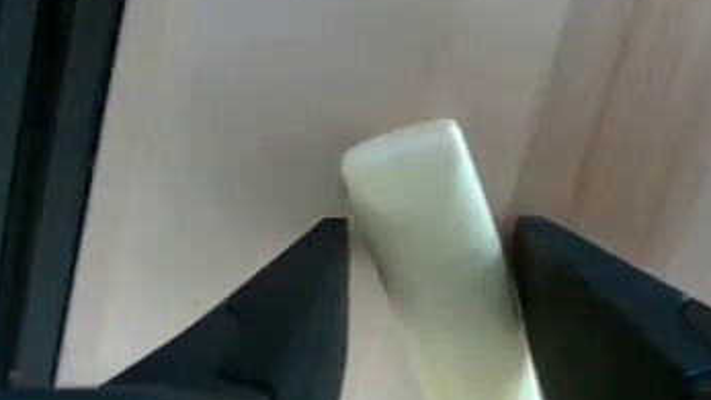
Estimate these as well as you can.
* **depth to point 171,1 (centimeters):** 9.8
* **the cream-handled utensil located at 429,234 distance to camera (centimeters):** 9.6
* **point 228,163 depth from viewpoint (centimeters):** 10.4
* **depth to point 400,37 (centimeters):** 9.5
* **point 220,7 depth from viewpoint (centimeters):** 9.7
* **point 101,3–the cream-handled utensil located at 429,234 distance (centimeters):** 5.9
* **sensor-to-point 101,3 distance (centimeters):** 9.9
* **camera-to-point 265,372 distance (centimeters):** 6.3
